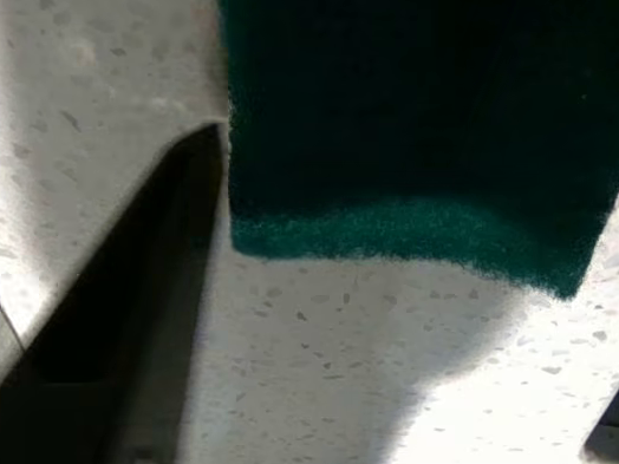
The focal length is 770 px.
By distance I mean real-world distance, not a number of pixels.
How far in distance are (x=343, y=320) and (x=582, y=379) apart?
6.4 cm

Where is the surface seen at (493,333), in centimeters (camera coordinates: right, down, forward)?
(4.4, 2.4, 18.1)

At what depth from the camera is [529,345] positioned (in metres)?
0.183

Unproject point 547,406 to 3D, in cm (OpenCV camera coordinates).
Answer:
(6.5, 4.7, 20.6)

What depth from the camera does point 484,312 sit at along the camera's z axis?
0.572ft

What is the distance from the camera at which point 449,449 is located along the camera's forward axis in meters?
0.237

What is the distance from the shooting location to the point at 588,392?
197mm

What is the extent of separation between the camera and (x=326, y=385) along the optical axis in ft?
0.701

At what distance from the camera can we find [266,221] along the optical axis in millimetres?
123

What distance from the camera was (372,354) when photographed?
7.73 inches

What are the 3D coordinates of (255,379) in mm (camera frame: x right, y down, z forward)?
(-14, 40, 214)

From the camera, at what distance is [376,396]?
0.214 meters

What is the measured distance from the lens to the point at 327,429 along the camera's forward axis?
0.236 m
